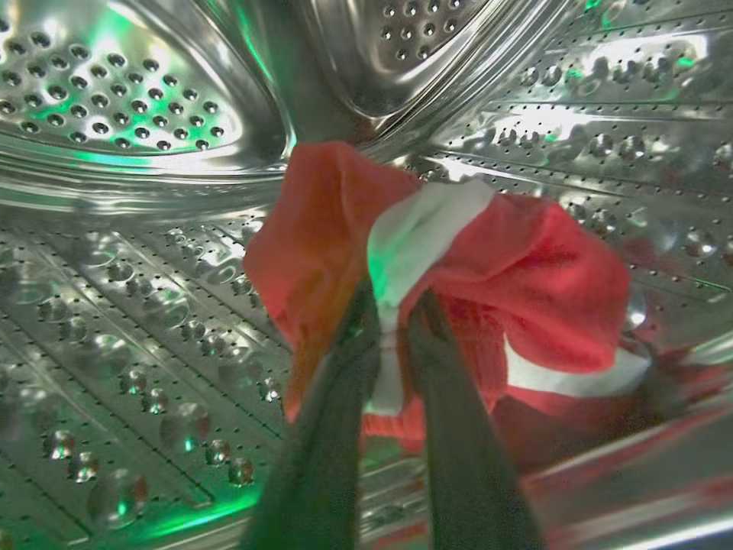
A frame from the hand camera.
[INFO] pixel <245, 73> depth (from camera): 0.29 meters
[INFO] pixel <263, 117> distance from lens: 0.32 meters
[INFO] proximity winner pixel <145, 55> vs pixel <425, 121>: pixel <145, 55>
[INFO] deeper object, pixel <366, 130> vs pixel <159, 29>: pixel <366, 130>
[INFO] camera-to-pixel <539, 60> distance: 0.28 meters
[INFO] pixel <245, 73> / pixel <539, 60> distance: 0.23 meters
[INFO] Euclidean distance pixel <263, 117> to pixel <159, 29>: 0.09 meters
